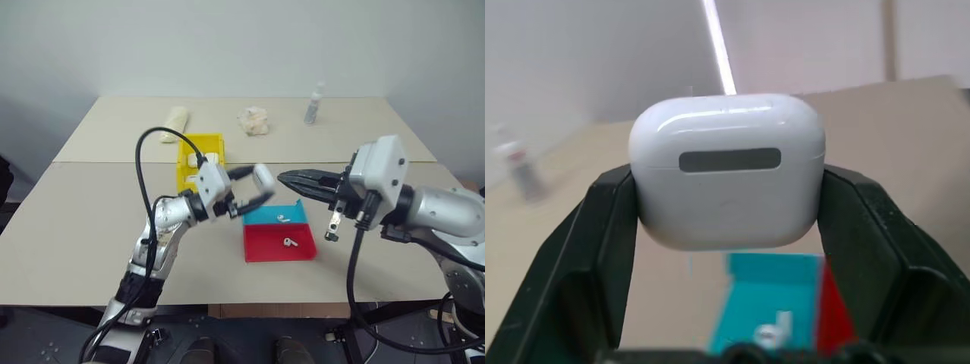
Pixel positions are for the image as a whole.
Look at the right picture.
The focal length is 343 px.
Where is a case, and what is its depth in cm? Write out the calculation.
Pixel: (728, 170)
Edge pixels: (633, 175), (823, 168)
Apparent size = √((823 − 633)² + (175 − 168)²) = 190 px
Physical size ≈ 4.8 cm
Depth = focal length × physical size ÷ apparent size = 343 × 4.8 ÷ 190 = 8.7 cm
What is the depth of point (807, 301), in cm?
23.5
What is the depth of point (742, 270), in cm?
26.3
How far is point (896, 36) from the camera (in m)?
0.907
